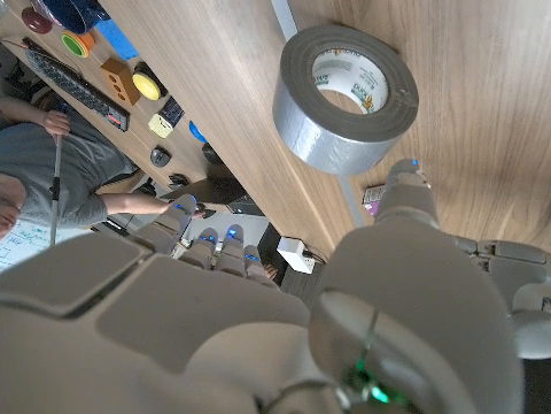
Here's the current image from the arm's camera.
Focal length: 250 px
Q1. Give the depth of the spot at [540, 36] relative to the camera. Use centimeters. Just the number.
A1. 21.6

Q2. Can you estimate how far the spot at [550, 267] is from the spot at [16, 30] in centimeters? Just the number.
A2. 137.0

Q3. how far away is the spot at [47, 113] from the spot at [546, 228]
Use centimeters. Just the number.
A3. 165.4

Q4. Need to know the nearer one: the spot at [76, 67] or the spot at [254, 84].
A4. spot at [254, 84]

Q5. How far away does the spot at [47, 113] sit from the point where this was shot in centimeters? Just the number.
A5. 114.7

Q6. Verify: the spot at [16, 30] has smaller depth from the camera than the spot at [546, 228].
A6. No

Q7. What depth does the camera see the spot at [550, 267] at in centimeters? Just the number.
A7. 27.7

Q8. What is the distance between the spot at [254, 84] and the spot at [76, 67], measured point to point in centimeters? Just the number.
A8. 77.4

